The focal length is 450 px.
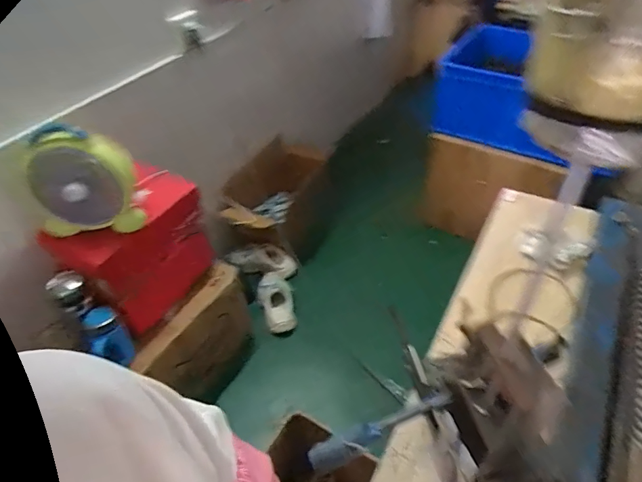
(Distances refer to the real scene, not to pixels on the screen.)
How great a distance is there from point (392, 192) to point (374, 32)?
82.1cm

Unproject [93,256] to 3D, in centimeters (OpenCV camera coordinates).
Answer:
(-53.8, 3.6, 105.9)

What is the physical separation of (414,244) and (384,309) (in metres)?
0.248

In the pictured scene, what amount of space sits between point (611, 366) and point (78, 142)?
100.4 centimetres

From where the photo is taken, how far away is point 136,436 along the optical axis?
23.5cm

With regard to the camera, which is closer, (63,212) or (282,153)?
(63,212)

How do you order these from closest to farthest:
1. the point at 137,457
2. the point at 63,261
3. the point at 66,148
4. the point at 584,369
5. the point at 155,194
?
the point at 137,457, the point at 584,369, the point at 66,148, the point at 63,261, the point at 155,194

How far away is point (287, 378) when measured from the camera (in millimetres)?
1503

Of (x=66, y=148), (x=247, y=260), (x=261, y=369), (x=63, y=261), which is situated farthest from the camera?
(x=247, y=260)

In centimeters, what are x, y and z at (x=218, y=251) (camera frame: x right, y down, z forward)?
(-37.4, 3.8, 163.1)

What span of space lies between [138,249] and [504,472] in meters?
0.940

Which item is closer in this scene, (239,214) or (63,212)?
(63,212)

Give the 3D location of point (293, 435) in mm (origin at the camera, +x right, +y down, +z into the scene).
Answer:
(-59, 416, 956)

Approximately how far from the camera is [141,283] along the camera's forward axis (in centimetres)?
111.4

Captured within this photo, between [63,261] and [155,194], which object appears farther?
[155,194]

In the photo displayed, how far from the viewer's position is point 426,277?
1517mm

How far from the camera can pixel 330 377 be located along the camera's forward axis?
1.508m

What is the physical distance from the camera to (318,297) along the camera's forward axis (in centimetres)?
156.9

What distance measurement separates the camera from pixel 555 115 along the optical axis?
0.181 metres

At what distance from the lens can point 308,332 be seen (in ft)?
5.053

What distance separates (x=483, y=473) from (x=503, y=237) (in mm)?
450

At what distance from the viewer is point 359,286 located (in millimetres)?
1550

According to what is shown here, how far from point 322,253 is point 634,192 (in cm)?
116.0
